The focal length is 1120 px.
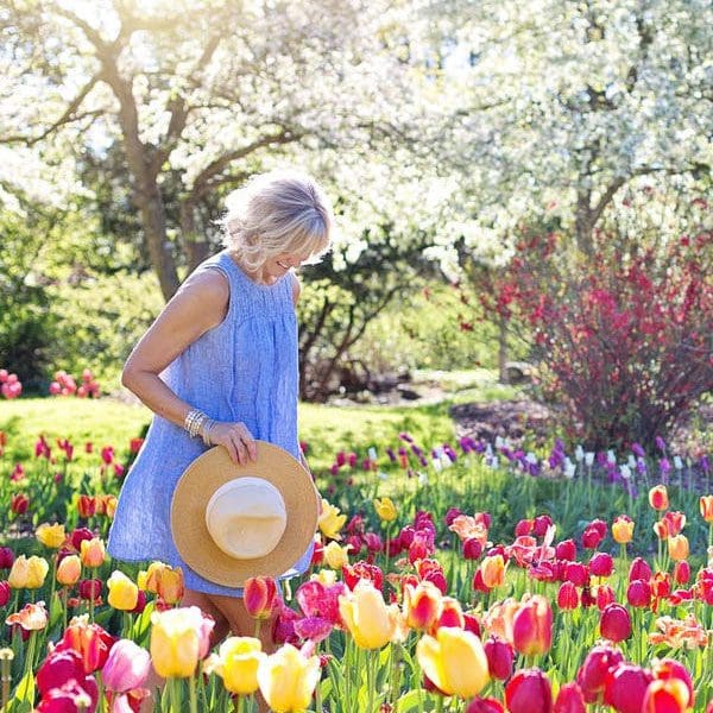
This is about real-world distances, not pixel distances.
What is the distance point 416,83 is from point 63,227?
8.42 metres

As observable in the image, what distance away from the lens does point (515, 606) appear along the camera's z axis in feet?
5.90

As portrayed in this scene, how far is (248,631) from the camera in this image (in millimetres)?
2693

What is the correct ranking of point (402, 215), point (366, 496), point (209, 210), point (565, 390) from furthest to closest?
point (209, 210) → point (402, 215) → point (565, 390) → point (366, 496)

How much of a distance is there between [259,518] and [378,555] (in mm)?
2011

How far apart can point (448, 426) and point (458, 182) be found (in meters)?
2.35

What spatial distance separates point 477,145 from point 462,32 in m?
3.99

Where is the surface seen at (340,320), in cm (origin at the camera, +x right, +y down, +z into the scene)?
(-23, -52, 1616)

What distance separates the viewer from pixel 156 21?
8.98 m

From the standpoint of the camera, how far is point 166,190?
1504 centimetres

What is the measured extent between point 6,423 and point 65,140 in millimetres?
3415

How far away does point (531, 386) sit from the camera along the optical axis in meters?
8.97

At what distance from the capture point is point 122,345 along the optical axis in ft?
52.7

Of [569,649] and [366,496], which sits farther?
[366,496]

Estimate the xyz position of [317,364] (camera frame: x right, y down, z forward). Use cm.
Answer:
(-56, 11, 1630)

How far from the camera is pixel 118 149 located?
52.9 feet

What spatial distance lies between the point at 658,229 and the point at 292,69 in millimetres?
3603

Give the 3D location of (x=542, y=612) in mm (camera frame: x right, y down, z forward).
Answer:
(292, 403, 1756)

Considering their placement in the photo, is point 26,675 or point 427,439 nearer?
point 26,675

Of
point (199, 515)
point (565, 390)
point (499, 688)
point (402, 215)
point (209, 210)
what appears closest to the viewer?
point (499, 688)

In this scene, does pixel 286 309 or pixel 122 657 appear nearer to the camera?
pixel 122 657

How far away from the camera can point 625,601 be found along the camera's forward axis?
337 cm

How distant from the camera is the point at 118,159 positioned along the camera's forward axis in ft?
53.1
